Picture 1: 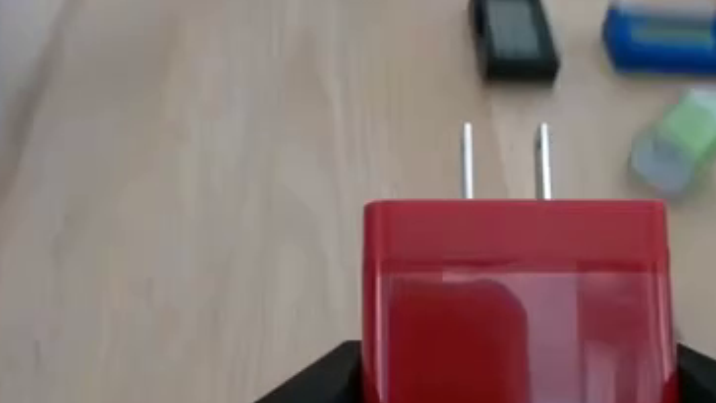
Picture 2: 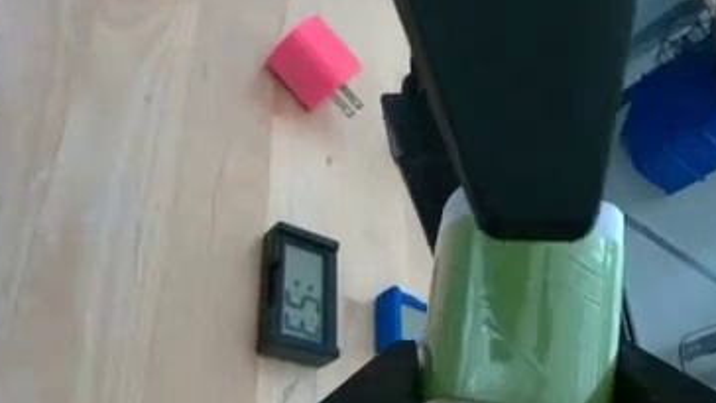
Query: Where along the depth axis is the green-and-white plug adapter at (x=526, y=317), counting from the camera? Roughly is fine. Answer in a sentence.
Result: Its depth is about 3 in.
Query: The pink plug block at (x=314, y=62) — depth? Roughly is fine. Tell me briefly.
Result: 14 in.
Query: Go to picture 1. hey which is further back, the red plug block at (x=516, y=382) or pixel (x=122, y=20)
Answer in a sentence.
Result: Pixel (x=122, y=20) is more distant.
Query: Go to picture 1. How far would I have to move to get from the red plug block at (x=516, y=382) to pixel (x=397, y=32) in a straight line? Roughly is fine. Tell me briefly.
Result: Approximately 10 in.
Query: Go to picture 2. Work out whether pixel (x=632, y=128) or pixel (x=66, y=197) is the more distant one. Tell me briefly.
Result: Pixel (x=632, y=128), by depth.
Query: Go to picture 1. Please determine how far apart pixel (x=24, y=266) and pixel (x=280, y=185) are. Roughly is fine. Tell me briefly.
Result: Around 3 in, point to point.
